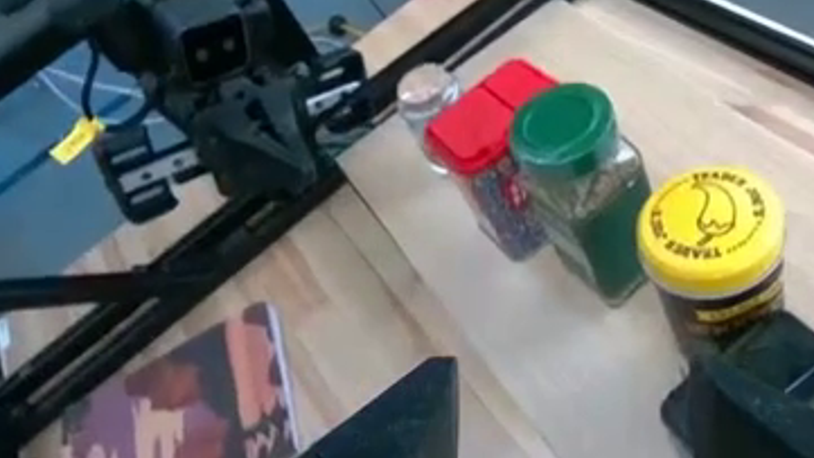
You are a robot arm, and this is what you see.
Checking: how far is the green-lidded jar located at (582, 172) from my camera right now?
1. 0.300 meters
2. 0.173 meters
1
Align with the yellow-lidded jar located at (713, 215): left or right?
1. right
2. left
1
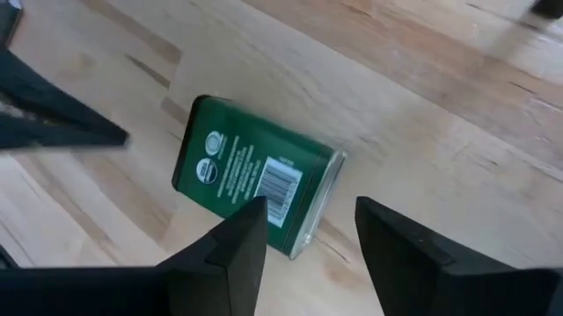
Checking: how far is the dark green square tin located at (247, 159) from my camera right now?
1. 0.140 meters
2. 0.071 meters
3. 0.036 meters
1
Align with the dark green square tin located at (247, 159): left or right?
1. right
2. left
2
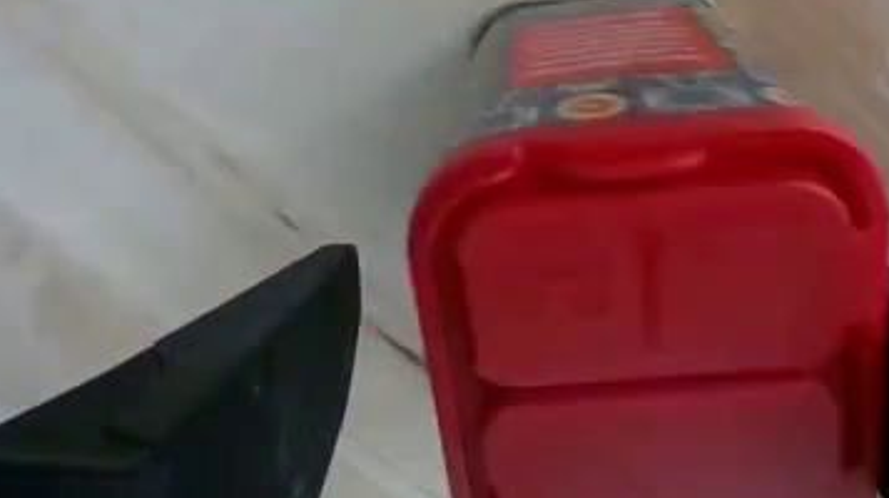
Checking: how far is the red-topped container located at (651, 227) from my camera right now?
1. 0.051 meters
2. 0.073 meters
2
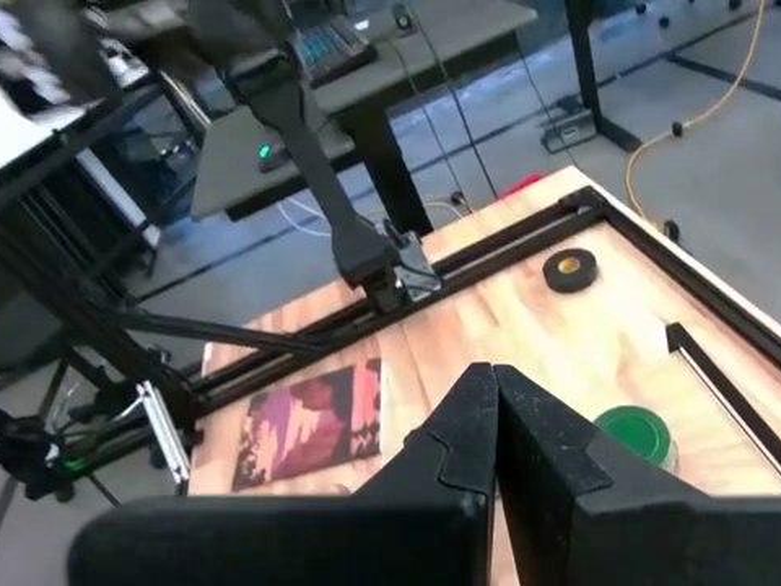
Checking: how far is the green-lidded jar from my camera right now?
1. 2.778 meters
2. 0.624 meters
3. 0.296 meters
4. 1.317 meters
3
